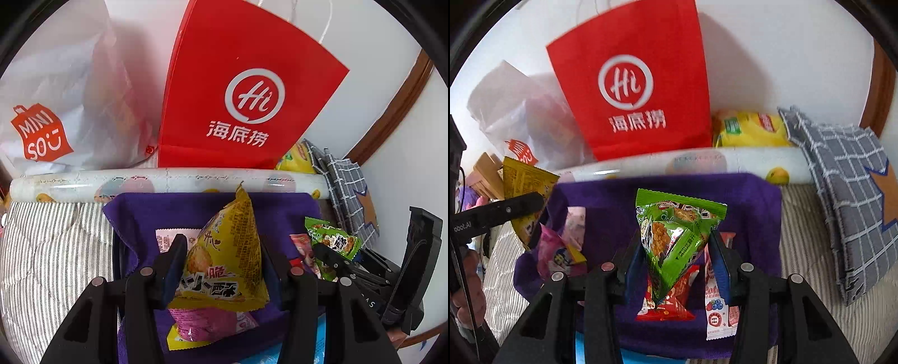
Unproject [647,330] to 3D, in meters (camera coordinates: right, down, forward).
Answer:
(-0.031, 0.143, 0.131)

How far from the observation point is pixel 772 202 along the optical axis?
189mm

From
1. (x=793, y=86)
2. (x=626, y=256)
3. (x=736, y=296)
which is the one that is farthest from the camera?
(x=793, y=86)

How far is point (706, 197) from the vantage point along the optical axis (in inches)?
8.93

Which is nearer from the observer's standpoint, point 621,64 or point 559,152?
point 621,64

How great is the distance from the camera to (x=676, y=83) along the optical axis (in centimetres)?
19.0

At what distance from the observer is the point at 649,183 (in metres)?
0.24

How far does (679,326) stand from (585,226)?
7.56 inches

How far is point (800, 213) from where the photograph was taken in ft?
0.65

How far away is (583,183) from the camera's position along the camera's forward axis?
25.3 cm

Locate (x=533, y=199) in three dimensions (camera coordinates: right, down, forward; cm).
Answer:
(-13.4, 0.8, 11.9)

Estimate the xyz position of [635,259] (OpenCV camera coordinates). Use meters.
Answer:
(-0.023, 0.037, 0.086)

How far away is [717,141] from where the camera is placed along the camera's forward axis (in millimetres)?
264

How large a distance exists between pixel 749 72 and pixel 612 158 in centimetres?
31.0

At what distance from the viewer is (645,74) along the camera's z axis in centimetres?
18.5

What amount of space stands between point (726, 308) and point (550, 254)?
18.5cm

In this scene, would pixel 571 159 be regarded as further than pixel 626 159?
Yes

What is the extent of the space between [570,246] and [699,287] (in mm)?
150

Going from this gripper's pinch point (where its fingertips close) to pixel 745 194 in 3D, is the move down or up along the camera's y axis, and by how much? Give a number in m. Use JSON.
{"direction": "up", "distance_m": 0.032}

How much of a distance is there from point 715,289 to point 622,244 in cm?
12.9

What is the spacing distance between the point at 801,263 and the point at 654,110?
0.916ft

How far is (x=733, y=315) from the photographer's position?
10.6cm

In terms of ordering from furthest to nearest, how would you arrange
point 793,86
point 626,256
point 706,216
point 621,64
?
1. point 793,86
2. point 621,64
3. point 706,216
4. point 626,256

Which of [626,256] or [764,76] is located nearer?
[626,256]

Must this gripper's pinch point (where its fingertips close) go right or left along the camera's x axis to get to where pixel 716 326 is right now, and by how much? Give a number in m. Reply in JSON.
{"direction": "right", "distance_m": 0.031}

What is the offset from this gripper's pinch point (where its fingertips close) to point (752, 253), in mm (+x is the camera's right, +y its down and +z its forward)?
(76, 28, 29)

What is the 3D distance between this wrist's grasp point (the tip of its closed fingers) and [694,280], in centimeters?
6.8
